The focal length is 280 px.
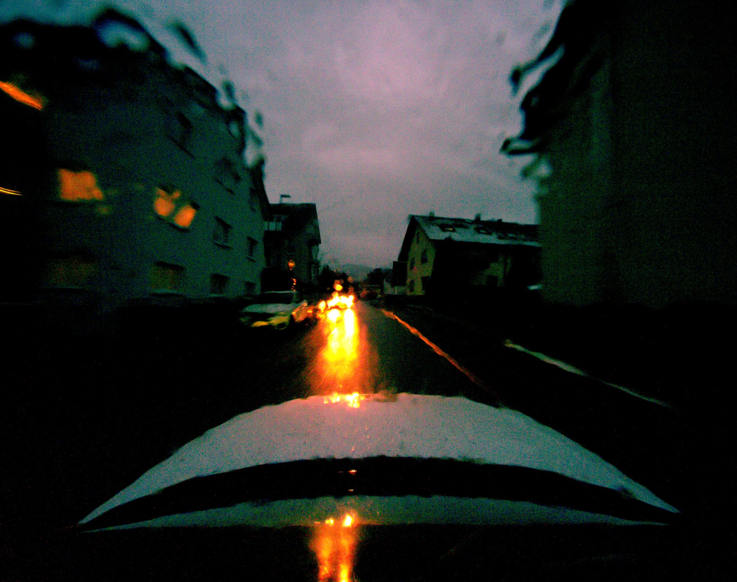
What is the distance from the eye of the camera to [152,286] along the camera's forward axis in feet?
29.2

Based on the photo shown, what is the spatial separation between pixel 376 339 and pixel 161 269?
308 inches

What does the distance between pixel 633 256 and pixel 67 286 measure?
46.9ft

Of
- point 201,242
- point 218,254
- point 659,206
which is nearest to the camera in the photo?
point 659,206

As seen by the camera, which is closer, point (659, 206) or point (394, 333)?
point (659, 206)

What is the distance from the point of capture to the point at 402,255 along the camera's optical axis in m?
37.9

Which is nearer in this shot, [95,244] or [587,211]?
[587,211]

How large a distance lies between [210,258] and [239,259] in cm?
277

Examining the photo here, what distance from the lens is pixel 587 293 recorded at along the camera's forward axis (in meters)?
6.59

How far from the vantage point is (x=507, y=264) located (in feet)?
95.1

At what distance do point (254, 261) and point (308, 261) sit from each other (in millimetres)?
21886

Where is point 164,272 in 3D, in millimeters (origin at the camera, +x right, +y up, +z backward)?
(-7338, 595, -9657)

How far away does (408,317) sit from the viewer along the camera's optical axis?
53.3 feet

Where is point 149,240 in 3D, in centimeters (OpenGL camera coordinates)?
(-711, 153, -872)

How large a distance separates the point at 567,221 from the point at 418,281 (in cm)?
2516

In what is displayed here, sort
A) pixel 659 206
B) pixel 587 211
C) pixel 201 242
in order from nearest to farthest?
pixel 659 206 → pixel 587 211 → pixel 201 242

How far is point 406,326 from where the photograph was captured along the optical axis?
12.2 metres

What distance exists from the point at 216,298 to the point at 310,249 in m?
27.9

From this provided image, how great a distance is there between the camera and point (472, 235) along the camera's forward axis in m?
29.4

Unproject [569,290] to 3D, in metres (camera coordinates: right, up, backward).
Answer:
(5.13, -0.03, -7.22)

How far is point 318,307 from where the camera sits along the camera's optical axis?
16.8 meters

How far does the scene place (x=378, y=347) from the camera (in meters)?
7.68

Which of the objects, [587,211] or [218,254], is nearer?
[587,211]
